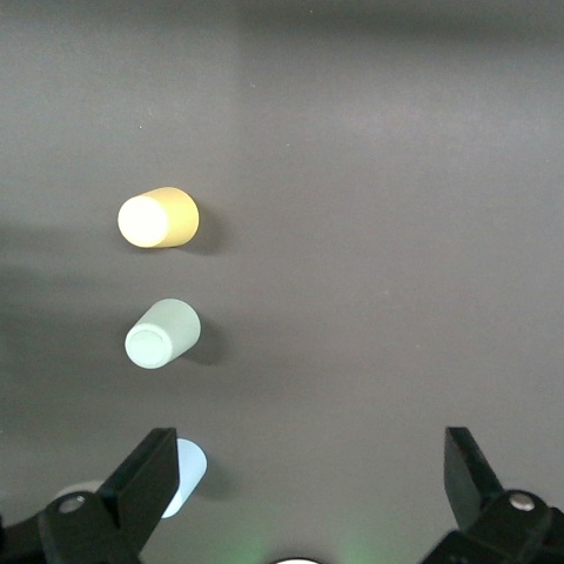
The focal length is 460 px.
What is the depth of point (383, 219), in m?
0.581
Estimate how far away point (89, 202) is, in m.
0.577
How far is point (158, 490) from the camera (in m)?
0.136
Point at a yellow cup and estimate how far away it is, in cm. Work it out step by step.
Pixel: (158, 217)
Edge pixels: (153, 191), (163, 247)
Size in the image = √((163 - 153)² + (247 - 191)²) = 57 px
Actual size ≈ 6.3 cm
Distance from the camera = focal length · actual size / size in the image = 460 · 6.3 / 57 = 50.8 cm
